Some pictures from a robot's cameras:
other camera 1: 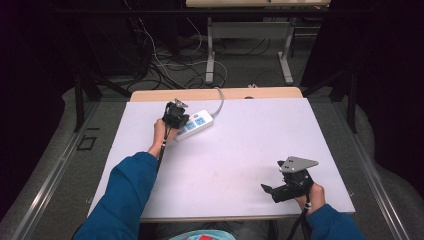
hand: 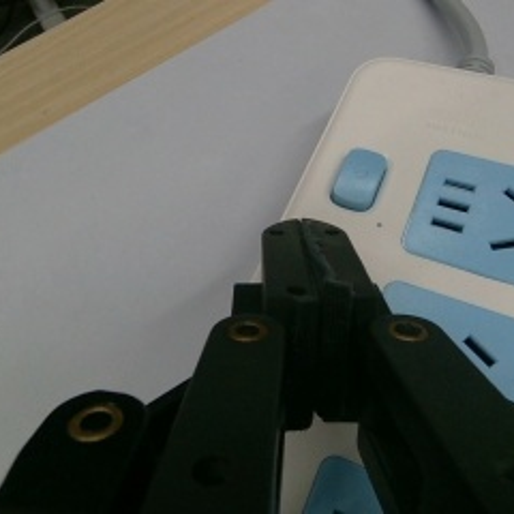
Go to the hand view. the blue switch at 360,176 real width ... 1.2cm
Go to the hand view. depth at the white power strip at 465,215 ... 11.9cm
